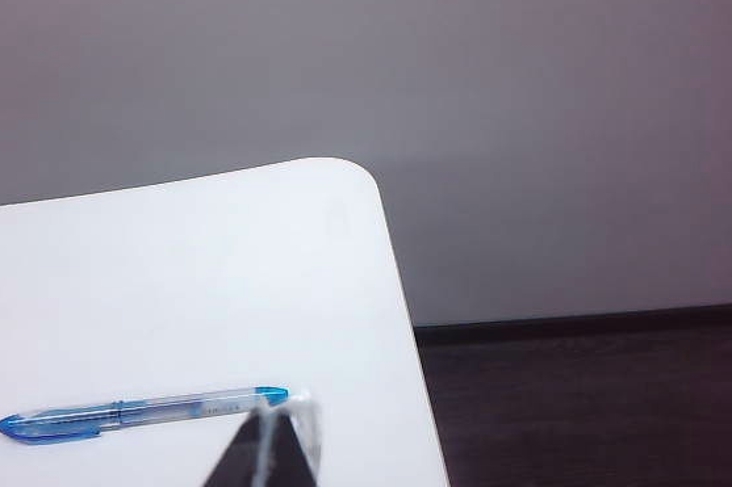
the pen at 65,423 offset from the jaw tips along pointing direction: 14 cm
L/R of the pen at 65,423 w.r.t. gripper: left
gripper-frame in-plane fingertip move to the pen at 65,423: left 13 cm, then down 19 cm
